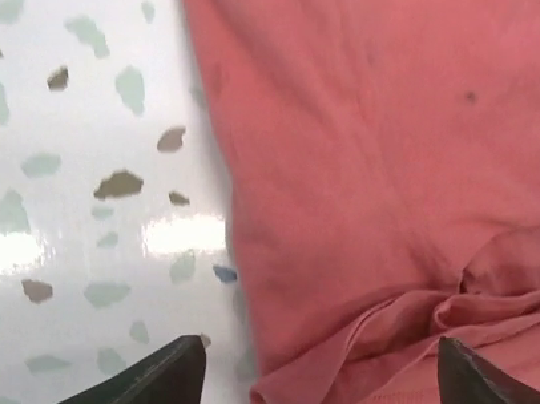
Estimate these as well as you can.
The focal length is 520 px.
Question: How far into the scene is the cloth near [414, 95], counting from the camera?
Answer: 0.254 m.

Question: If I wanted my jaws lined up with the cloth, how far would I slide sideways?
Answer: Right 0.042 m.

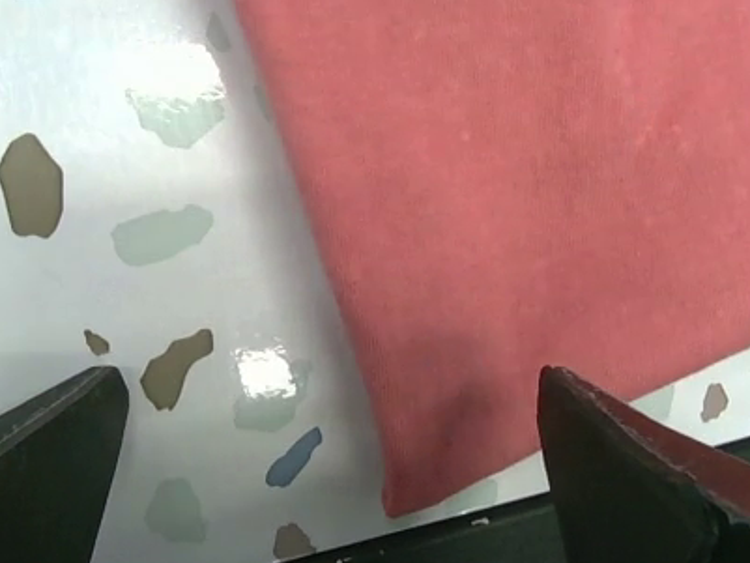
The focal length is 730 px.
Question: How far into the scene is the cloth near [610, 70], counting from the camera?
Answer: 0.172 m.

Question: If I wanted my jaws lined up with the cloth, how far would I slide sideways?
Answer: Right 0.066 m.

